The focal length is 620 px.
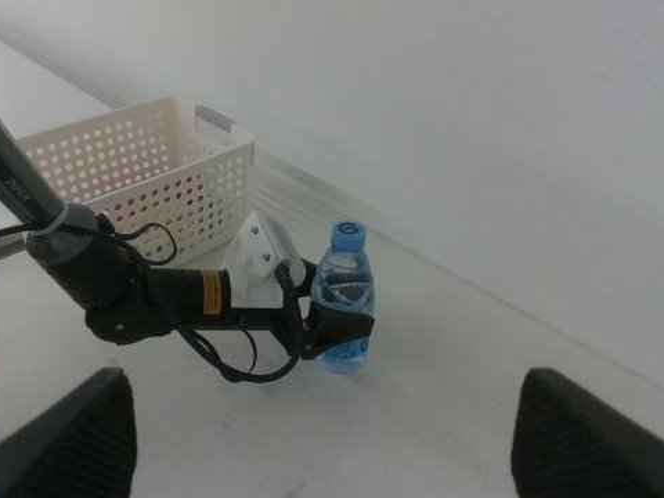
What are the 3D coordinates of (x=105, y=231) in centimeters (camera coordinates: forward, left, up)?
(46.4, 17.2, 1.3)

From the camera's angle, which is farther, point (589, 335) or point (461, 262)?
point (461, 262)

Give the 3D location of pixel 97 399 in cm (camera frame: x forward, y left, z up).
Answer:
(9.8, 3.8, -2.4)

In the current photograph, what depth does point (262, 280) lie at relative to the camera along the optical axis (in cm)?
53.7

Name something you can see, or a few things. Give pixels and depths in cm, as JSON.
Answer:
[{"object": "bottle", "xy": [343, 277], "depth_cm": 57.6}, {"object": "dustbin", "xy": [155, 152], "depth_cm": 86.0}]

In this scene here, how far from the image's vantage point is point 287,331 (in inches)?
22.20

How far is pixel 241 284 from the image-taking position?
1.758 feet

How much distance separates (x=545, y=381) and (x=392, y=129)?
0.683 meters

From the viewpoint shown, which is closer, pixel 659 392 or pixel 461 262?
pixel 659 392

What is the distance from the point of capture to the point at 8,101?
3.602 ft

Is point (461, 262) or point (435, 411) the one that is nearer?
point (435, 411)

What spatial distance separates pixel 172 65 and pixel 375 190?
1.467 feet

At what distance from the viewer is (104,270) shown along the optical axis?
46.6cm

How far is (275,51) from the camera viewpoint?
85.1 cm

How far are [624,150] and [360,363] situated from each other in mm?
318

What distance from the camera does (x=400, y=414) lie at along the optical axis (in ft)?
1.986

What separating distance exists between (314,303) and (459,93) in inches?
11.15

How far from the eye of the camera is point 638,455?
0.087 metres
